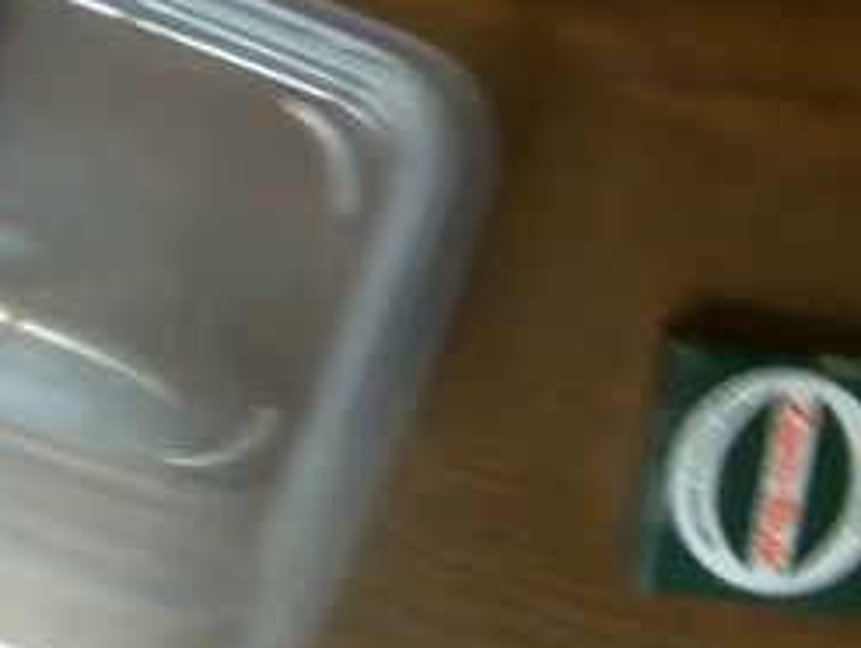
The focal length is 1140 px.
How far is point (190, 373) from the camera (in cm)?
30.0
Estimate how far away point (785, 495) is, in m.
0.282
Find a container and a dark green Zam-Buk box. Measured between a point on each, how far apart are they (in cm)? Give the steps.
Container: at (78, 453), depth ≈ 30.0 cm
Dark green Zam-Buk box: at (785, 397), depth ≈ 27.9 cm
Difference across the image ≈ 18.1 cm
Depth difference = 30.0 − 27.9 = 2.1 cm
Total distance = √(difference across the image² + depth difference²) = √(18.1² + 2.1²) = 18.2 cm
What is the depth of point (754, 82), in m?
0.298
